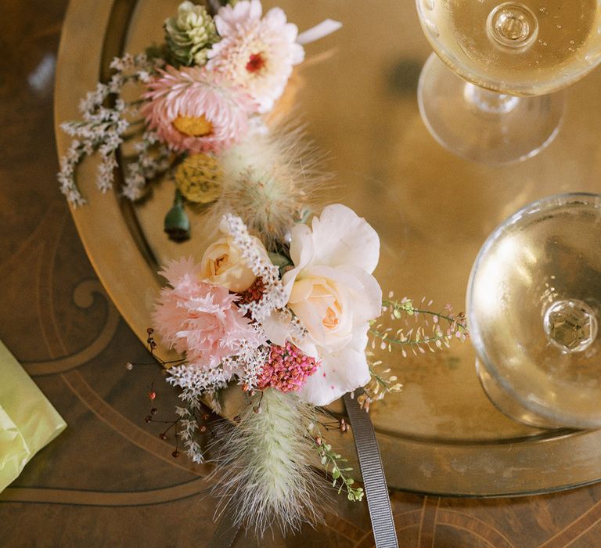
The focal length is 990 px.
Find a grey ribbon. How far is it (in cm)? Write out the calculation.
Position in the image: (372, 475)
Endpoints: (355, 391), (390, 547)
Size in the image = √((390 − 355)² + (547 − 391)²) = 160 px
Physical size ≈ 6.6 cm
Depth = focal length × physical size ÷ size in the image = 990 × 6.6 ÷ 160 = 40.8 cm
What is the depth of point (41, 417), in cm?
44.7
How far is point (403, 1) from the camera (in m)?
0.450
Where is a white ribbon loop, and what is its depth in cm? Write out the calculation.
Position in the image: (318, 31)
Endpoints: (296, 41), (340, 22)
Size in the image = √((340 − 296)² + (41 − 22)²) = 48 px
Physical size ≈ 2.2 cm
Depth = focal length × physical size ÷ size in the image = 990 × 2.2 ÷ 48 = 45.4 cm
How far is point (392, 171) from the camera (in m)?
0.439
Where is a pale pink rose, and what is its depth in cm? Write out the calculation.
Position in the image: (332, 300)
Endpoints: (327, 403), (336, 204)
Size in the image = √((336 − 327)² + (403 − 204)²) = 199 px
Physical size ≈ 7.5 cm
Depth = focal length × physical size ÷ size in the image = 990 × 7.5 ÷ 199 = 37.3 cm
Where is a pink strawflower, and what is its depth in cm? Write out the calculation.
Position in the image: (199, 108)
Endpoints: (143, 95), (247, 123)
Size in the image = √((247 − 143)² + (123 − 95)²) = 108 px
Physical size ≈ 4.5 cm
Depth = focal length × physical size ÷ size in the image = 990 × 4.5 ÷ 108 = 41.2 cm
